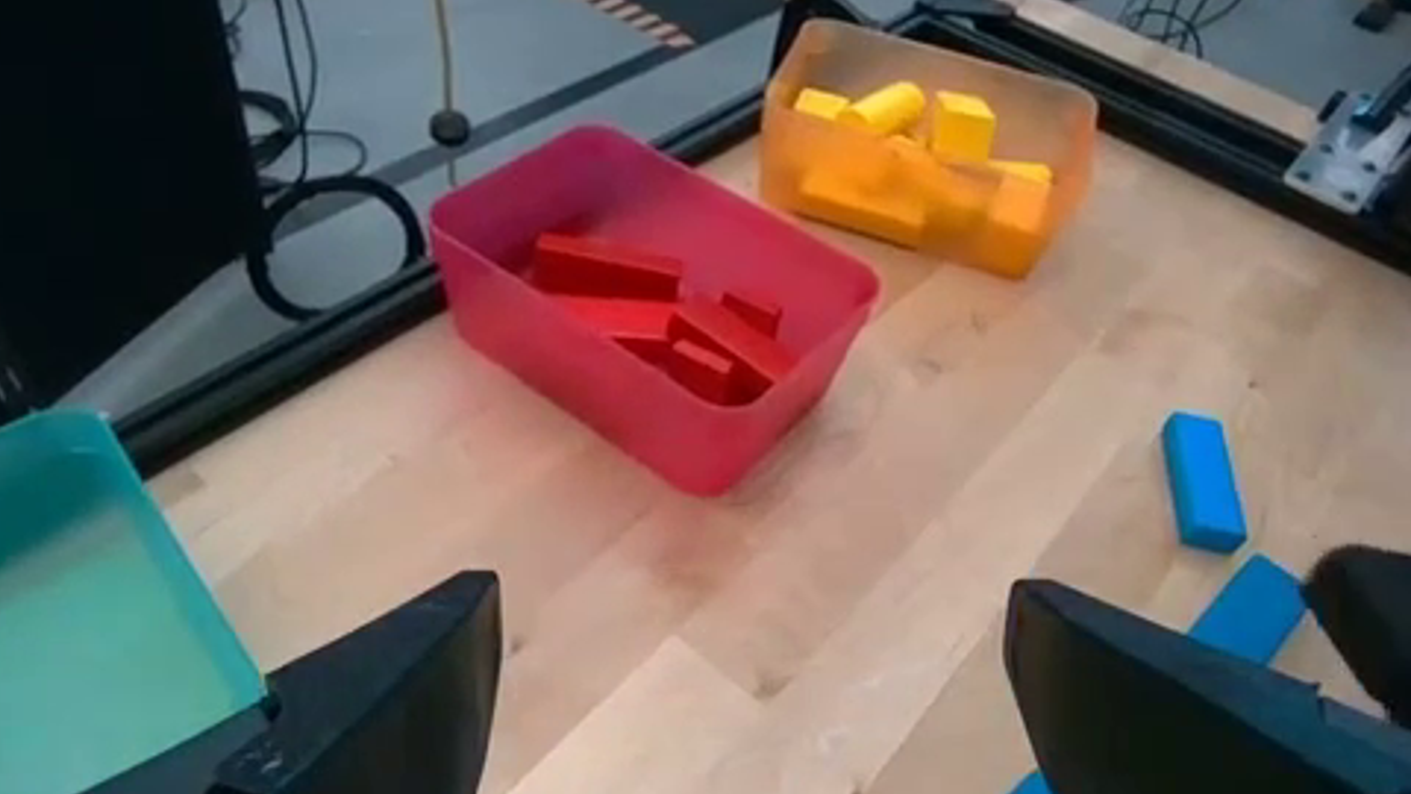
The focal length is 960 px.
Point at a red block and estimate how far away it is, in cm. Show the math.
Position in the image: (583, 266)
Endpoints: (536, 260), (679, 280)
Span in pixels = sqrt((679 - 536)**2 + (280 - 260)**2) = 144 px
Physical span ~ 7.4 cm
Distance = focal length * physical span / span in pixels = 960 * 7.4 / 144 = 49.3 cm
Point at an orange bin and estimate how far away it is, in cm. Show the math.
Position in the image: (865, 166)
Endpoints: (766, 105), (1083, 193)
Span in pixels = sqrt((1083 - 766)**2 + (193 - 105)**2) = 329 px
Physical span ~ 18.9 cm
Distance = focal length * physical span / span in pixels = 960 * 18.9 / 329 = 55.1 cm
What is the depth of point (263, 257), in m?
1.572
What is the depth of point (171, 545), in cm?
33.2
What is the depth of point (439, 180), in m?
1.841
